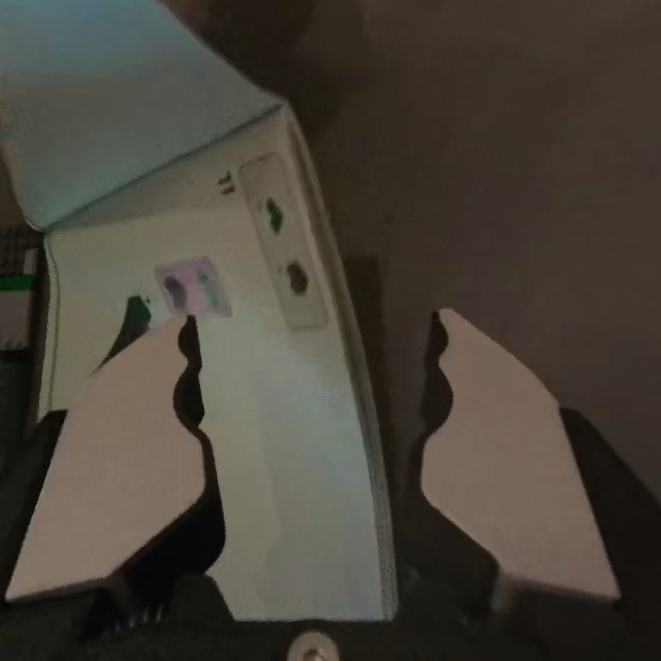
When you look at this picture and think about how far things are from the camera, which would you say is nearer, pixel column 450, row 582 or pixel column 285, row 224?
pixel column 450, row 582
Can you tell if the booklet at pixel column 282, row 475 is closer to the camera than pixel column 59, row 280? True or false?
true
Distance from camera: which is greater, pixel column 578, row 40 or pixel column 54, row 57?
pixel column 578, row 40
